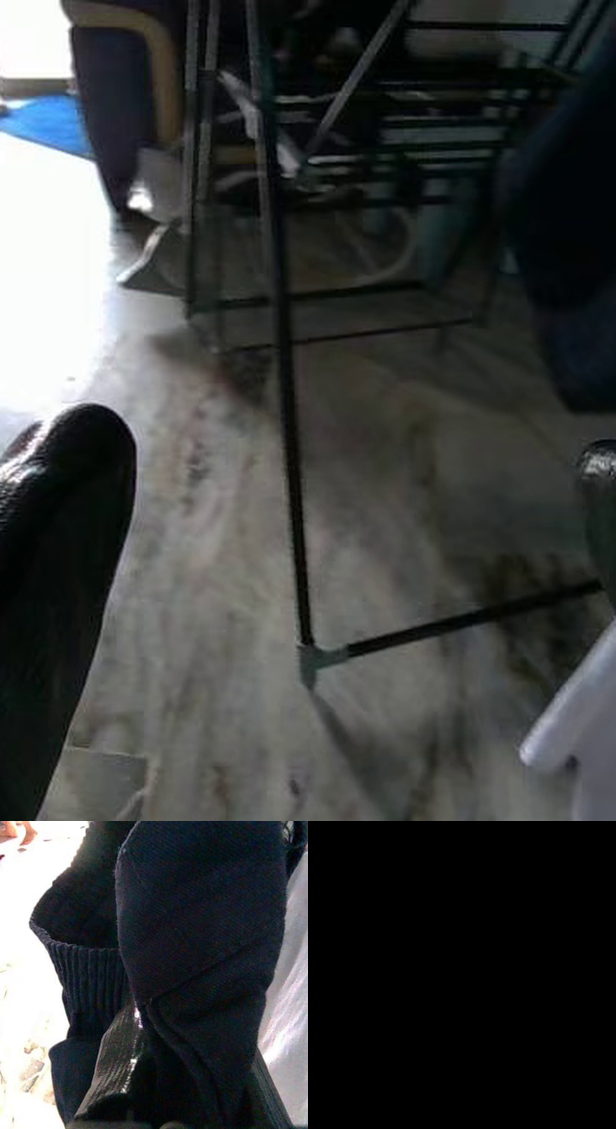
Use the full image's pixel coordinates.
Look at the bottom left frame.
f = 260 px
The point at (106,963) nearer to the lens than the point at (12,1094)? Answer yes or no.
Yes.

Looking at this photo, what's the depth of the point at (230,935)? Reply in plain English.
The distance from the camera to the point at (230,935) is 2.2 in.

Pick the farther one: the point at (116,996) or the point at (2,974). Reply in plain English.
Of the two, the point at (116,996) and the point at (2,974), the farther is the point at (2,974).

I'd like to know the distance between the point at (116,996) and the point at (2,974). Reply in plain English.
Measured point to point, the point at (116,996) and the point at (2,974) are 44.6 in apart.

